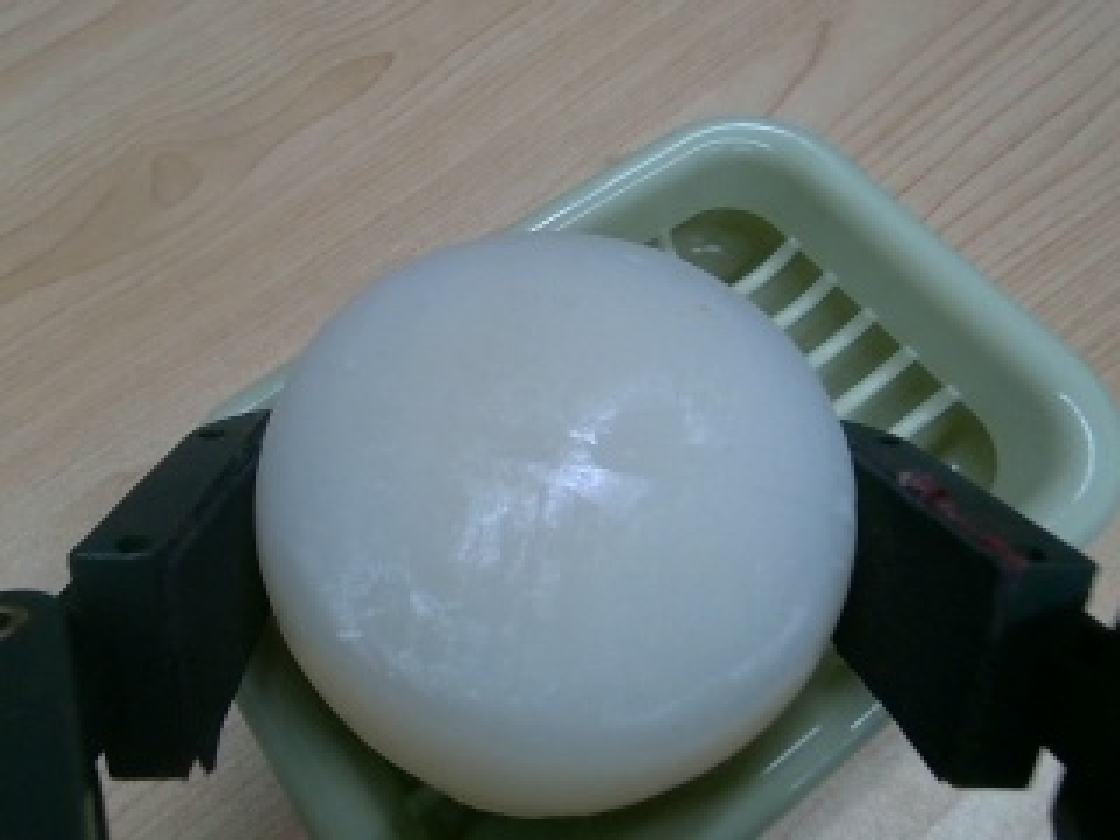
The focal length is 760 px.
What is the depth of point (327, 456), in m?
0.07
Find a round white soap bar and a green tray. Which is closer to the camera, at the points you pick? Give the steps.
Round white soap bar: at (558, 477), depth: about 6.5 cm
Green tray: at (943, 369), depth: about 11.6 cm
Comparison: 6.5 < 11.6
Closer to the camera: round white soap bar
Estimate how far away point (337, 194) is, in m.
0.16
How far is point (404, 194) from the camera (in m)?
0.16
